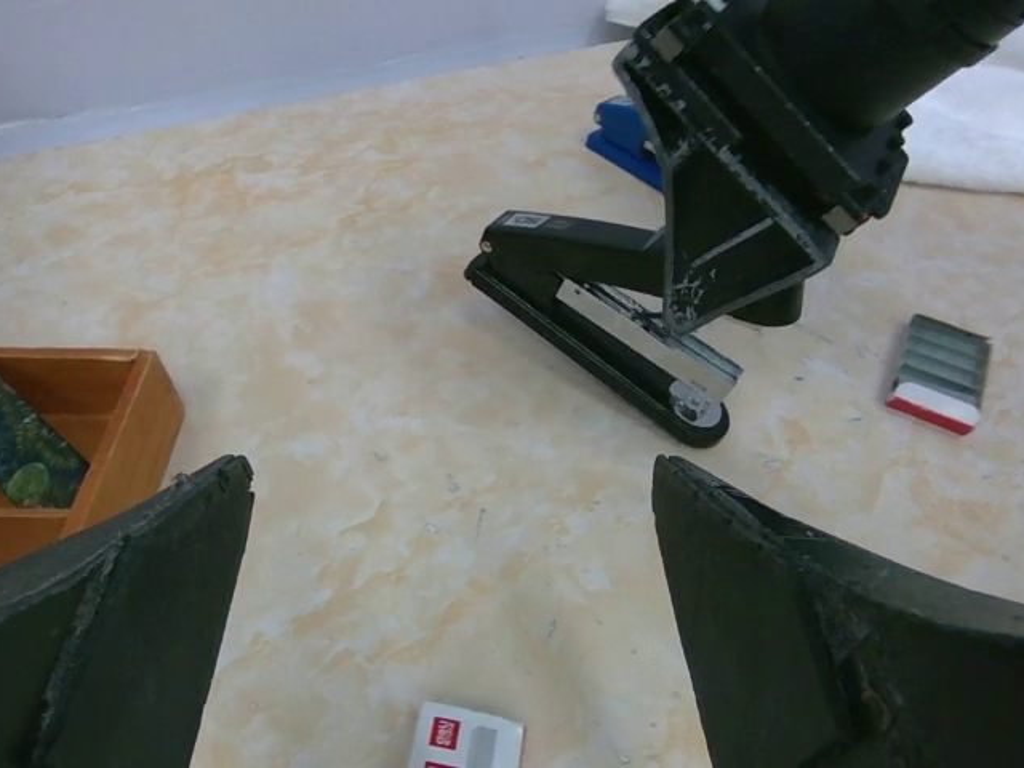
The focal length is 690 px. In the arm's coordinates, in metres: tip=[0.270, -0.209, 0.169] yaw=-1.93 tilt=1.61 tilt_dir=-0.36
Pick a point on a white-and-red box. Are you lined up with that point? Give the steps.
White-and-red box: at (464, 736)
Going straight down, the gripper lands at: (454, 699)
Offset right in the picture: about 0.004 m
Offset up in the picture: about -0.013 m
Picture right, in the arm's axes = (cos(yaw), sin(yaw)) = (cos(-1.93), sin(-1.93)) = (-0.352, -0.936)
Picture up, in the arm's axes = (-sin(yaw), cos(yaw)) = (0.936, -0.352)
Move = offset right * picture right + offset up * picture up = 0.004 * (-0.352, -0.936) + (-0.013) * (0.936, -0.352) = (-0.014, 0.001) m
New position = tip + move = (0.270, -0.209) + (-0.014, 0.001) = (0.256, -0.208) m
Distance to move = sqrt((-0.014)^2 + 0.001^2) = 0.014 m
Lined up (within 0.02 m)? 0.014 < 0.02, so yes
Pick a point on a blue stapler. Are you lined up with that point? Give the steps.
Blue stapler: at (620, 140)
Going straight down, the gripper lands at: (454, 699)
Offset right in the picture: about 0.119 m
Offset up in the picture: about 0.380 m
Picture right, in the arm's axes = (cos(yaw), sin(yaw)) = (cos(-1.93), sin(-1.93)) = (-0.352, -0.936)
Picture up, in the arm's axes = (-sin(yaw), cos(yaw)) = (0.936, -0.352)
Move = offset right * picture right + offset up * picture up = 0.119 * (-0.352, -0.936) + 0.380 * (0.936, -0.352) = (0.314, -0.245) m
New position = tip + move = (0.270, -0.209) + (0.314, -0.245) = (0.584, -0.454) m
Distance to move = sqrt(0.314^2 + (-0.245)^2) = 0.398 m
Lined up (within 0.02 m)? 0.398 >= 0.02, so no
